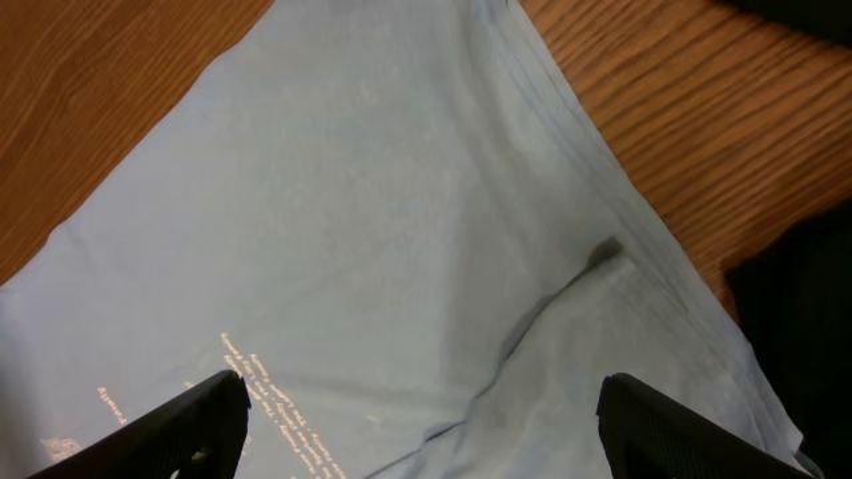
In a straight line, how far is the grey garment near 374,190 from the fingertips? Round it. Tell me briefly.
The distance separating the grey garment near 374,190 from the fingertips is 17 cm.
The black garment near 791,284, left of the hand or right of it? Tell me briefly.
The black garment near 791,284 lies to the gripper's right.
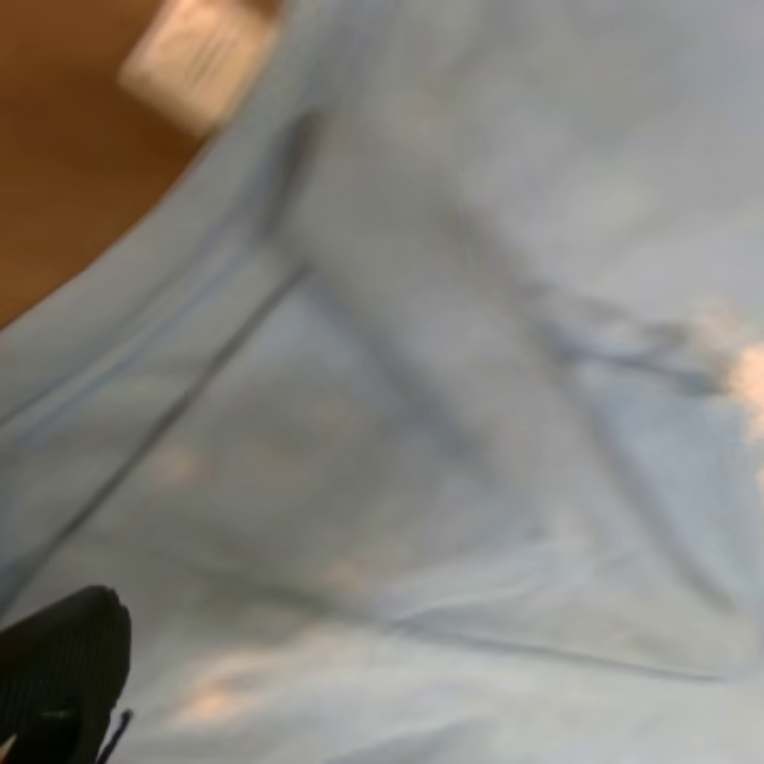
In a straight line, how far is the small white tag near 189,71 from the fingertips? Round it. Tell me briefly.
The distance separating the small white tag near 189,71 from the fingertips is 14 cm.
